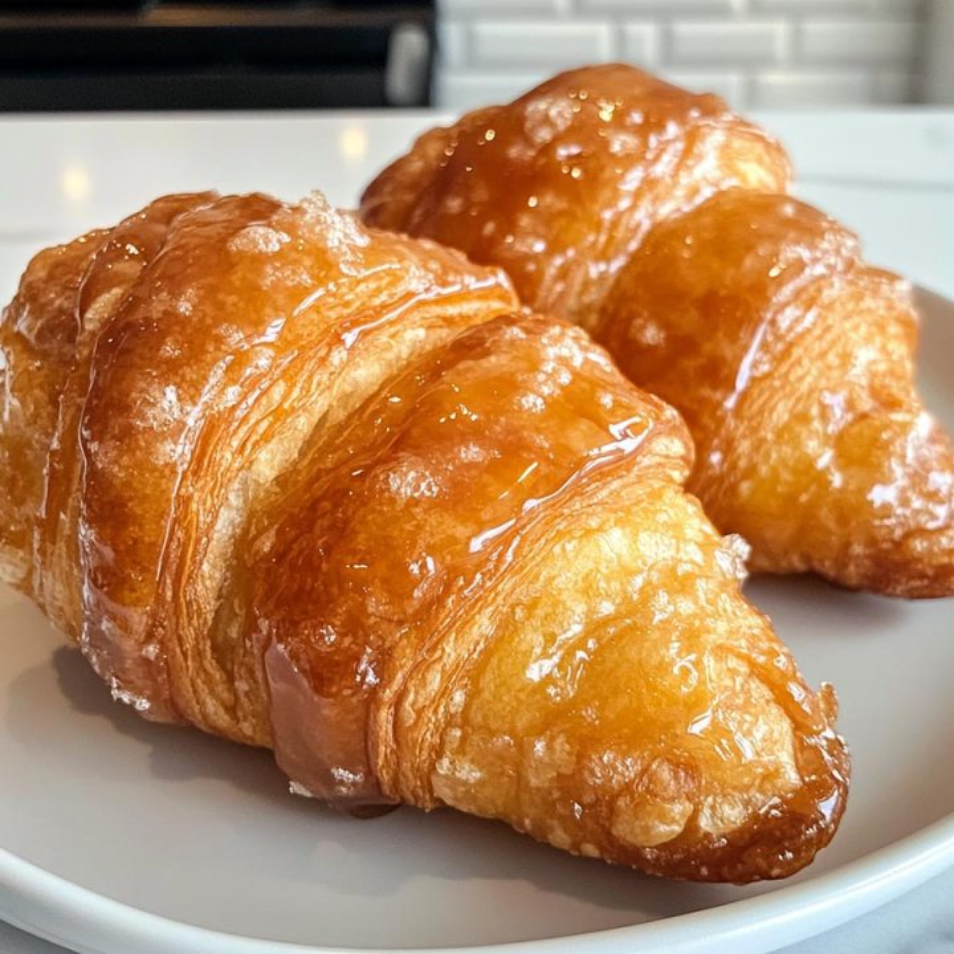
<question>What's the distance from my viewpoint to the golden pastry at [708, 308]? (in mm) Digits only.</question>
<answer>351</answer>
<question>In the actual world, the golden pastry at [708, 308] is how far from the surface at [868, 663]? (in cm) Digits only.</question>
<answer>6.8</answer>
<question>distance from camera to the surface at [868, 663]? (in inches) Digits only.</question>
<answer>13.1</answer>
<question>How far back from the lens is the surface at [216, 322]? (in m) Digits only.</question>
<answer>0.308</answer>
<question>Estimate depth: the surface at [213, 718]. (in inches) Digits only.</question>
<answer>12.3</answer>
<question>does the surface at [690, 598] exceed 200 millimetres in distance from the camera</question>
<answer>Yes.</answer>
